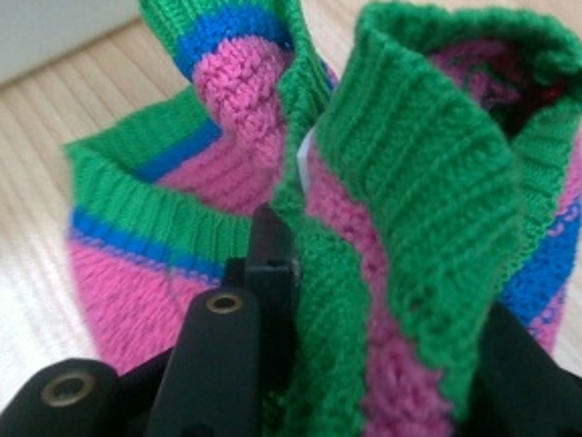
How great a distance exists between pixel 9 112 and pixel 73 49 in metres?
0.033

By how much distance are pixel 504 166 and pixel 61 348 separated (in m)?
0.131

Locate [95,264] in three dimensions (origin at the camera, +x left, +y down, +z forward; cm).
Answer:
(5.6, 1.3, 12.5)

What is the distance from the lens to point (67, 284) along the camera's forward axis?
137mm

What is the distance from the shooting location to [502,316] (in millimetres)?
72

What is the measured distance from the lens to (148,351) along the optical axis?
0.364 ft

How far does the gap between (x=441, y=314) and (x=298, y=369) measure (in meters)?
0.033

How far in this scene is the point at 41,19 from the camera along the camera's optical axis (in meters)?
0.141

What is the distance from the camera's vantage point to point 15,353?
0.432ft

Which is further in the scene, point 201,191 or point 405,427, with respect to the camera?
point 201,191

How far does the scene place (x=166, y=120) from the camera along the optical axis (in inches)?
5.64

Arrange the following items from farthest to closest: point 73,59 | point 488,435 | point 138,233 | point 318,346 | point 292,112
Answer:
point 73,59 → point 138,233 → point 292,112 → point 318,346 → point 488,435

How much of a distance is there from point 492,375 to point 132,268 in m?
0.097

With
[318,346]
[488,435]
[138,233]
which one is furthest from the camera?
[138,233]

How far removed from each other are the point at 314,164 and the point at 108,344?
73 mm

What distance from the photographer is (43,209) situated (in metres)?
0.144

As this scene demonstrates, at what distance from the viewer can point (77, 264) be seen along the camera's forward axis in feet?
0.418

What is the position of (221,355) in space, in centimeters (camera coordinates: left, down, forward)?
(1.0, 1.9, 6.1)

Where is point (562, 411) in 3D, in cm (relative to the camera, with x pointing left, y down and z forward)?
(-3.2, 2.3, 5.2)

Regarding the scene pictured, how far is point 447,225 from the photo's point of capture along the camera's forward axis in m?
0.065

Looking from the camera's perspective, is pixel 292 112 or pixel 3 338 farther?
pixel 3 338

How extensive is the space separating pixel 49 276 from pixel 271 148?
3.40 inches
